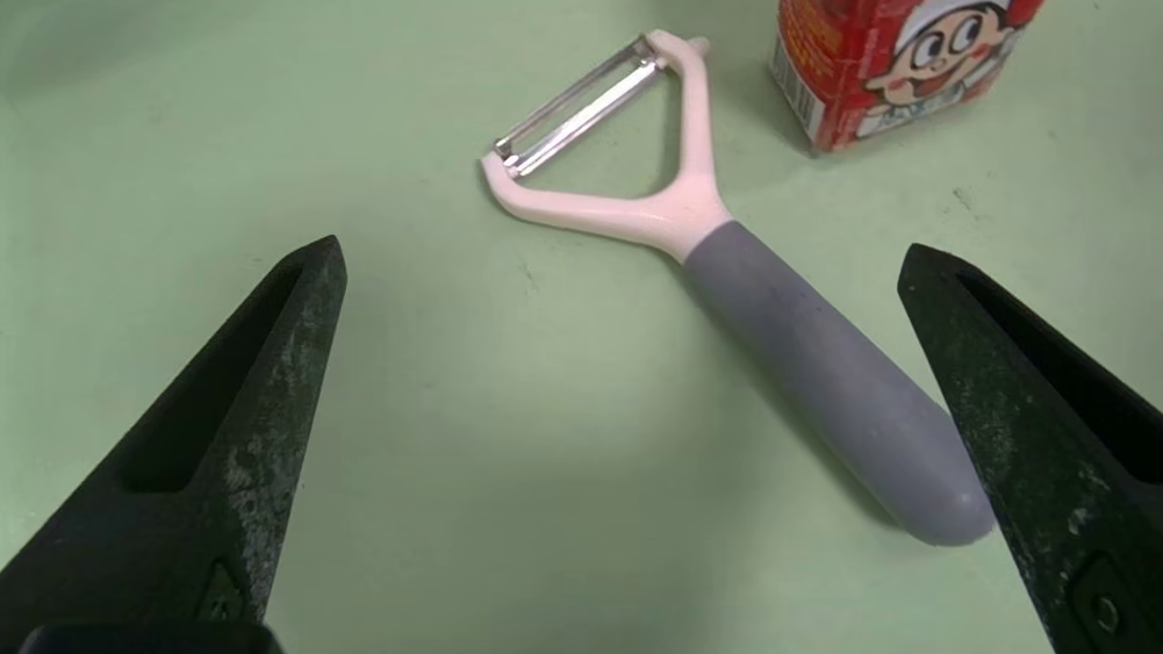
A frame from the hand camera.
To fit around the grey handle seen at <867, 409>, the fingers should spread 23 mm.
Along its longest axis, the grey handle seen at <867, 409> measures 85 mm.
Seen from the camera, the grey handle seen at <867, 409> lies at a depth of 158 mm.
